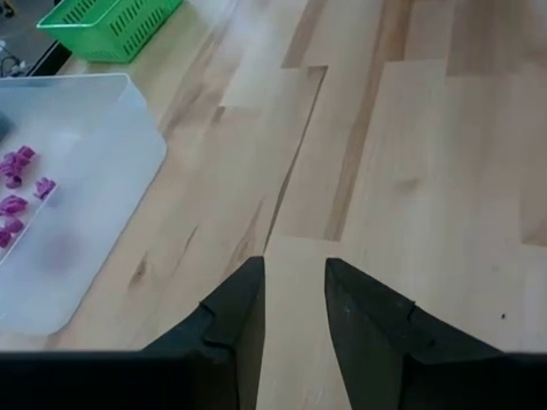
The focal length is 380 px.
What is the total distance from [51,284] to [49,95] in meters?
0.187

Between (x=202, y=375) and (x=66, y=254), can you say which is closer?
(x=202, y=375)

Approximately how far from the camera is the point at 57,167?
0.343 m

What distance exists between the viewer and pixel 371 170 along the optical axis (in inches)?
9.26

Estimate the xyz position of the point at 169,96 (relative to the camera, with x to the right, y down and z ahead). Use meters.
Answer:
(-0.098, -0.102, 0.352)

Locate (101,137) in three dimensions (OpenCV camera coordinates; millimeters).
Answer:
(-112, -44, 240)

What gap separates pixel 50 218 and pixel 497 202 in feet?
0.820

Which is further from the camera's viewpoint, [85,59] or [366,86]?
[85,59]

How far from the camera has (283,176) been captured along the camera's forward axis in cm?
25.5

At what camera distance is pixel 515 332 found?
0.165 metres

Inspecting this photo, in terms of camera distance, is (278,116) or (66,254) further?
(278,116)

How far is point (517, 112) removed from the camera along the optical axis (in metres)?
0.226

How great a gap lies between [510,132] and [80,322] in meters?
0.290

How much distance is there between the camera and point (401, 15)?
1.019ft

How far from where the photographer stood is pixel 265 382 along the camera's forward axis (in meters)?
0.185

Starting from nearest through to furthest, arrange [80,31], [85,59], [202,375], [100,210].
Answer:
[202,375] → [100,210] → [80,31] → [85,59]

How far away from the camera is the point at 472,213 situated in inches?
7.91

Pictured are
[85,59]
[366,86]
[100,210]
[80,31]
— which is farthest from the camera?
[85,59]

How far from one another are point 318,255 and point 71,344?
0.546 ft

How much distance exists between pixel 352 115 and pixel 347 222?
88 mm

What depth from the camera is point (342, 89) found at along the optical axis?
0.932 ft

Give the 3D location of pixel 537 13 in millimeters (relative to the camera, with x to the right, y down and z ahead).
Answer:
(183, -133, 265)

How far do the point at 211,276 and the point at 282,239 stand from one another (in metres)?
0.049
